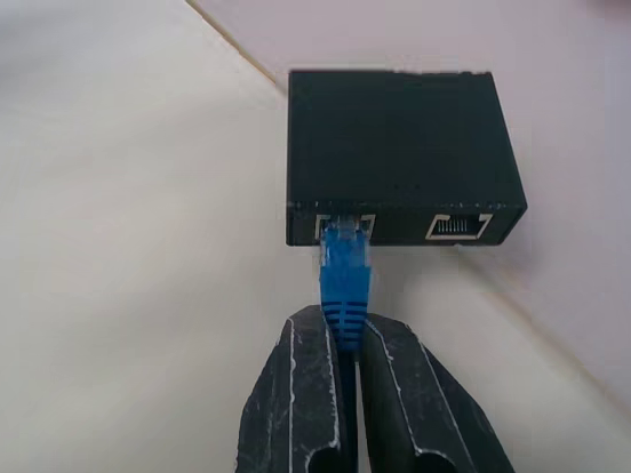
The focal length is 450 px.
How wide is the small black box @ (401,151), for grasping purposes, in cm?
5.3 cm
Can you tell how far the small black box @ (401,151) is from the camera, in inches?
4.2 in
